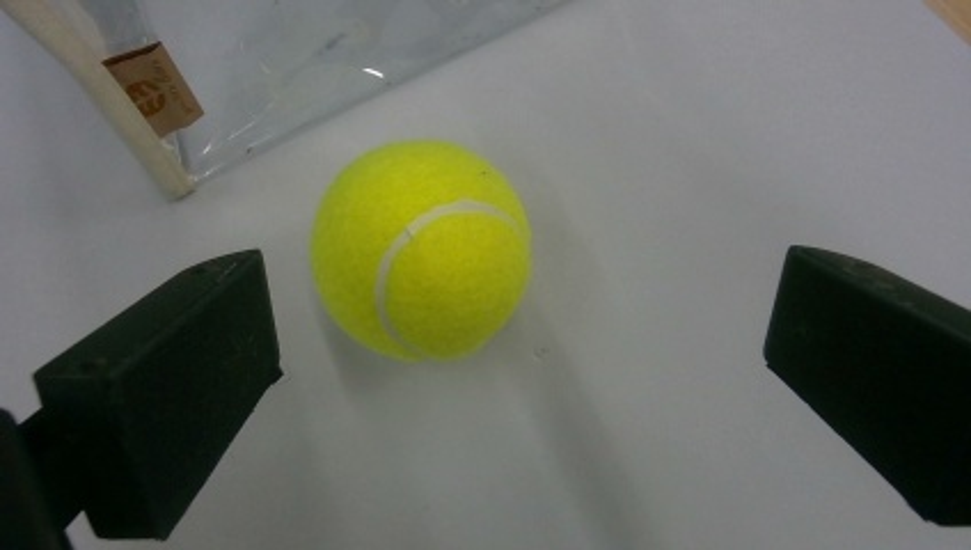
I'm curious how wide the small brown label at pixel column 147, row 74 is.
About 1.7 cm
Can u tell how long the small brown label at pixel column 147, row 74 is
About 2.8 cm
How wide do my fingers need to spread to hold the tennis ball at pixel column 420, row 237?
About 6.0 cm
